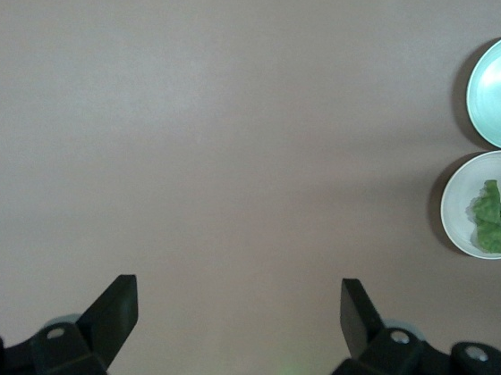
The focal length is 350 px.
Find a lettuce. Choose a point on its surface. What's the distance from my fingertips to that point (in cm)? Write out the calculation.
Where the fingertips would meet: at (239, 295), depth: about 16.4 cm
Lettuce: at (491, 219), depth: about 60.0 cm
Forward = object depth - fingertip depth = 60.0 - 16.4 = 43.6 cm
Right of the fingertips: about 41.2 cm
Down from the fingertips: about 3.3 cm
Distance = sqrt(forward^2 + right^2 + down^2) = sqrt(43.6^2 + 41.2^2 + 3.3^2) = 60.1 cm
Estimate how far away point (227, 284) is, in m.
0.661
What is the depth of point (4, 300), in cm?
67.4
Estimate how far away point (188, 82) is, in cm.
60.1
